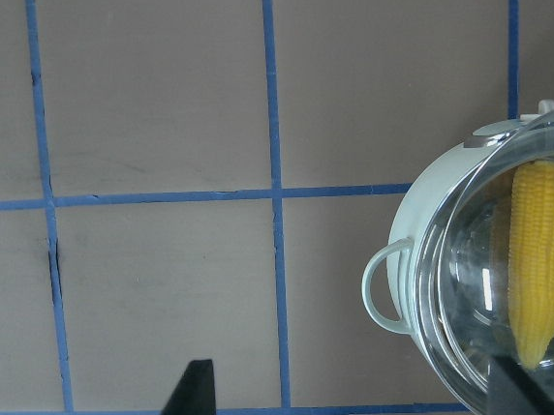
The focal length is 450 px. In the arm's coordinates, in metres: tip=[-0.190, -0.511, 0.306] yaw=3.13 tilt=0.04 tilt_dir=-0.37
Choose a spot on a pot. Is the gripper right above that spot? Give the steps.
Pot: at (457, 206)
Where the gripper would land: (334, 235)
Offset right in the picture: about 0.089 m
Offset up in the picture: about 0.041 m
Picture right, in the arm's axes = (cos(yaw), sin(yaw)) = (cos(3.13), sin(3.13)) = (-1.000, 0.012)
Picture up, in the arm's axes = (-sin(yaw), cos(yaw)) = (-0.012, -1.000)
Move = offset right * picture right + offset up * picture up = 0.089 * (-1.000, 0.012) + 0.041 * (-0.012, -1.000) = (-0.089, -0.040) m
Goal = tip + move = (-0.190, -0.511) + (-0.089, -0.040) = (-0.279, -0.551) m
Distance to move = sqrt((-0.089)^2 + (-0.040)^2) = 0.098 m
Lined up (within 0.02 m)? 0.098 >= 0.02, so no
